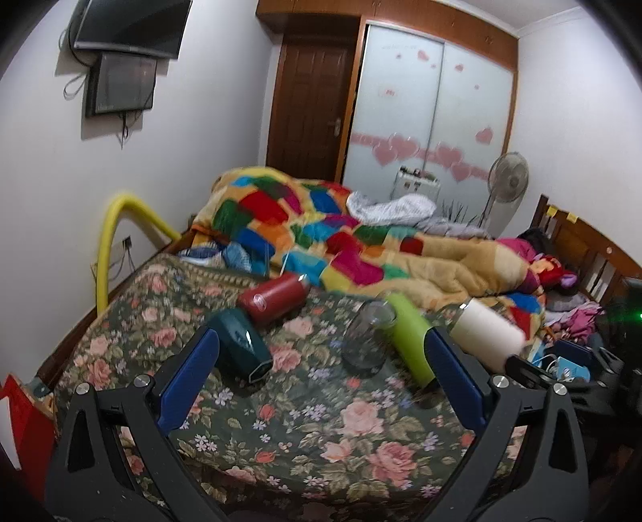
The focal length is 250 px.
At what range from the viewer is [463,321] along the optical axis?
347mm

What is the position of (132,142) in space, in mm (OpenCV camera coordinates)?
(-990, -607, 900)

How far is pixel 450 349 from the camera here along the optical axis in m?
0.089

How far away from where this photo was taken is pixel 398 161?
2.034 metres

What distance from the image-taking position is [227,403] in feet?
0.861

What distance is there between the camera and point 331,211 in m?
1.077

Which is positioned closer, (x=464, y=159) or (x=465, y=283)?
(x=465, y=283)

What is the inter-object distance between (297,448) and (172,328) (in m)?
0.304

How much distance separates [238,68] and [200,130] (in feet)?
2.605

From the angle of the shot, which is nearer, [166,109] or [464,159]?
[166,109]

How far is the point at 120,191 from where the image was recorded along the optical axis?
92.3 cm

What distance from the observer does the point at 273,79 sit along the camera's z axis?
7.551 feet

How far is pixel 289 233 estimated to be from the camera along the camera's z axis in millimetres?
791

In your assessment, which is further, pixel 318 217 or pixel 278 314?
pixel 318 217

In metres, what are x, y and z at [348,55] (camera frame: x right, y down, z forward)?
(0.297, -2.268, 2.055)

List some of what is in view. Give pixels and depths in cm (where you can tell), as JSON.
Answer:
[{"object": "floral bedspread", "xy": [313, 434], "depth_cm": 24.5}, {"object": "colourful patchwork quilt", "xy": [341, 237], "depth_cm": 82.4}, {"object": "fan", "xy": [508, 181], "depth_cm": 141.5}, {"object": "lime green bottle", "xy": [409, 337], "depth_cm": 33.3}, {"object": "dark teal cup", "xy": [241, 347], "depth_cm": 27.9}, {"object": "yellow tube", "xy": [105, 247]}]

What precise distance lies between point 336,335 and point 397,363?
0.357 feet

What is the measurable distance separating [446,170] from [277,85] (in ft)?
6.894
